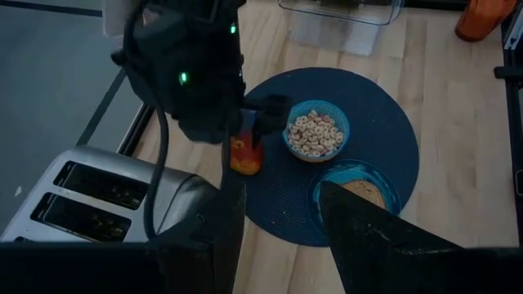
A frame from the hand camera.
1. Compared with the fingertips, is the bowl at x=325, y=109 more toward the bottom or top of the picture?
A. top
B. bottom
A.
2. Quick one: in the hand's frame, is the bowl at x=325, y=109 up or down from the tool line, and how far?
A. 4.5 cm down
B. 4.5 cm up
A.
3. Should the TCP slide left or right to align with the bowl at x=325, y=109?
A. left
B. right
B.
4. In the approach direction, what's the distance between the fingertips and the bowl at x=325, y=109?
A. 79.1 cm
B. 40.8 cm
B.
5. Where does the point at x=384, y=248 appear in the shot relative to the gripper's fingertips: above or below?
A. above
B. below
B.
